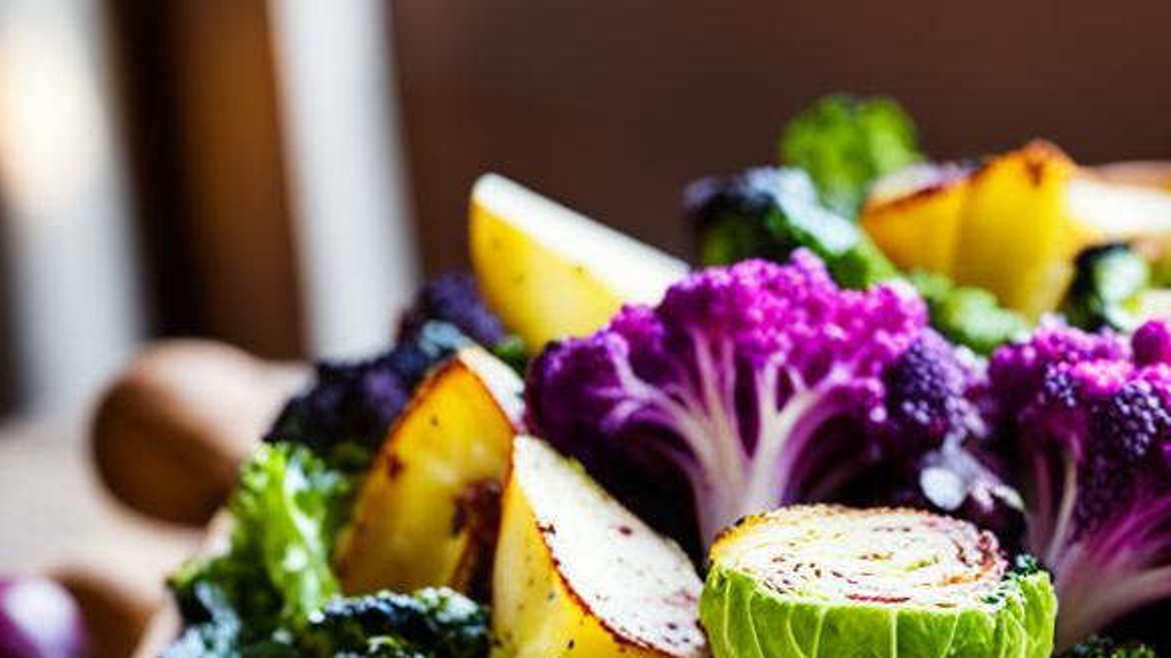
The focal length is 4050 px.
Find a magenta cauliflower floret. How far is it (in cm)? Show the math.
Location: (749, 393)
Edge pixels: (528, 415), (966, 371)
Size in the image = √((966 - 528)² + (415 - 371)²) = 440 px
Real size ≈ 6.6 cm
Depth = focal length × real size / size in the image = 4050 × 6.6 / 440 = 60.8 cm
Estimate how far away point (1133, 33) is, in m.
1.07
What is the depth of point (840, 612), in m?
0.55
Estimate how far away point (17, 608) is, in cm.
81.6
